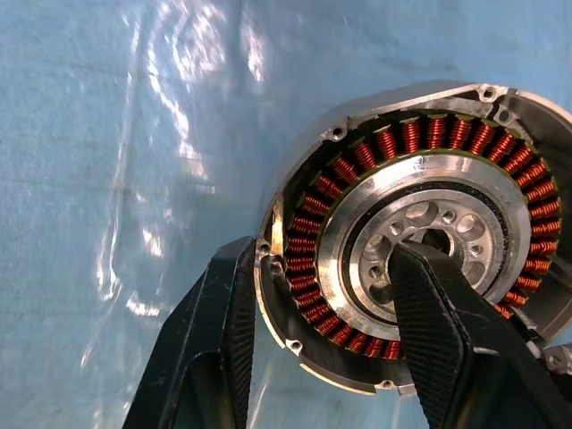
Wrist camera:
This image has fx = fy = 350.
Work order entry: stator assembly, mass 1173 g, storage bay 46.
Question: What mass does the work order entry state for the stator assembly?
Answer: 1173 g

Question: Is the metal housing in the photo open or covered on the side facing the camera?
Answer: It is open, leaving its interior exposed to the camera.

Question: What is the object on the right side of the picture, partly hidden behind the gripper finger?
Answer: It is an electric motor with copper windings set inside a metal housing.

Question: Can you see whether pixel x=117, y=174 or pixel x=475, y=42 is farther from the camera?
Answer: Looks like pixel x=475, y=42.

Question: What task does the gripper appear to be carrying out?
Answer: It appears to be gripping or handling a motor part, possibly as part of assembly or disassembly.

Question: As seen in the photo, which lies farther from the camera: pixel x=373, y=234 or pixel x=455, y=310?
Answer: I think pixel x=373, y=234.

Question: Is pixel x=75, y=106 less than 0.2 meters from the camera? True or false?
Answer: true

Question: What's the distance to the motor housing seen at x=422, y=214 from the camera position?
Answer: Its depth is about 0.100 meters.

